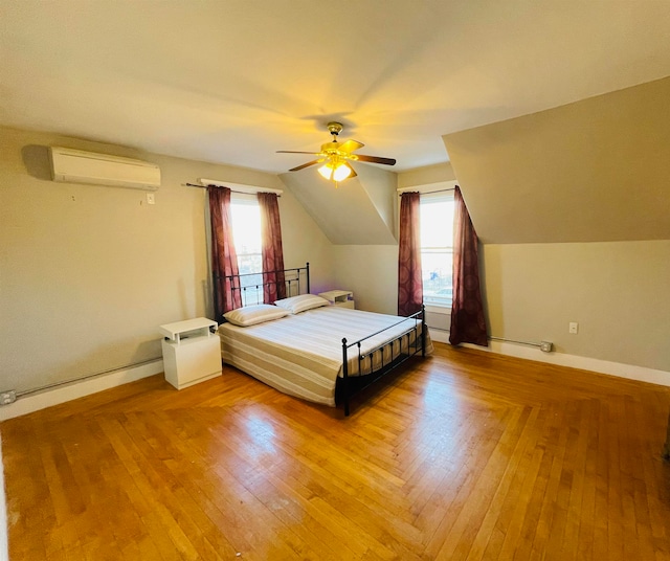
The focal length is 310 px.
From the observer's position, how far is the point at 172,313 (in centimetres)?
375

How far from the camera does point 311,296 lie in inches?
185

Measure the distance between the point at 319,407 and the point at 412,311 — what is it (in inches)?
92.8

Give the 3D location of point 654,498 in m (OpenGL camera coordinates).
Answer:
(1.85, -1.26, -1.77)

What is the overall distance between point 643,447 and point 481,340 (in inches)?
75.9

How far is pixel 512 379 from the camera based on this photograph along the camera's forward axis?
328cm

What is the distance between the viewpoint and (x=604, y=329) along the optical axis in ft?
10.9

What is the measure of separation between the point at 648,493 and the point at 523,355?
211cm

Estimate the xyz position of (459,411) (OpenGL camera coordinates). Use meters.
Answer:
(1.10, -1.17, -2.72)

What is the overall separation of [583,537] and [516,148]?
2.88 metres

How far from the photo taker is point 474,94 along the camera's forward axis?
86.5 inches

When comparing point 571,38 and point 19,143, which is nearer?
point 571,38

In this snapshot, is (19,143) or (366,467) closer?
(366,467)

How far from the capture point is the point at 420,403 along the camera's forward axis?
2871mm

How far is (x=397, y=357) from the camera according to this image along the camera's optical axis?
353cm

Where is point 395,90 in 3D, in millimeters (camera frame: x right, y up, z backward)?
(419, 1322, -2137)

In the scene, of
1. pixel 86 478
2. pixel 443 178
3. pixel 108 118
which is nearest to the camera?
pixel 86 478

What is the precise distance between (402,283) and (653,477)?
316 centimetres

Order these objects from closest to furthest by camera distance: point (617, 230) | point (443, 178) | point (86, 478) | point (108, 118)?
1. point (86, 478)
2. point (108, 118)
3. point (617, 230)
4. point (443, 178)

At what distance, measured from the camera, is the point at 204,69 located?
1.85 meters

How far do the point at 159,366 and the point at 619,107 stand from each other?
4990 millimetres

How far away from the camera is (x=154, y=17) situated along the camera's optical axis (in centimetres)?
142

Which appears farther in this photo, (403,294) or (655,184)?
(403,294)
